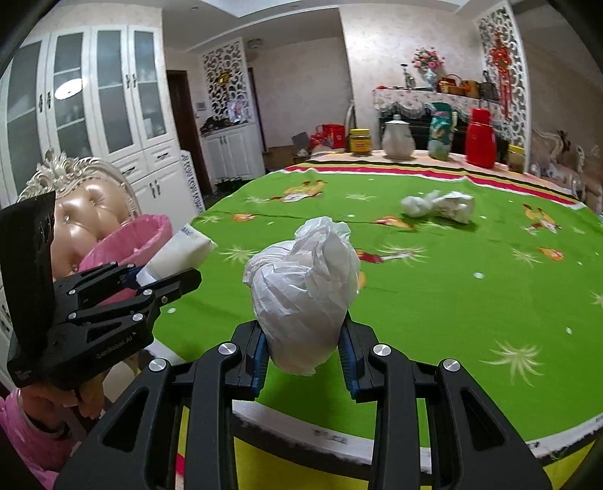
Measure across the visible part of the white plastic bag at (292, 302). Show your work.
Actual size ≈ 4.8 cm
Opposite edges: (256, 316), (357, 280)
Apparent size = √((357 − 256)² + (316 − 280)²) = 107 px
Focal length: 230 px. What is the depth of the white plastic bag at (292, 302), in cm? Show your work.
Depth = focal length × actual size ÷ apparent size = 230 × 4.8 ÷ 107 = 10.3 cm
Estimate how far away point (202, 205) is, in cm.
237.4
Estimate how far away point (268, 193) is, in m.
0.572
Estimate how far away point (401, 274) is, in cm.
26.1
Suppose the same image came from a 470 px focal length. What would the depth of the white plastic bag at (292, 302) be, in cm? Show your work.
Depth = focal length × actual size ÷ apparent size = 470 × 4.8 ÷ 107 = 21.1 cm
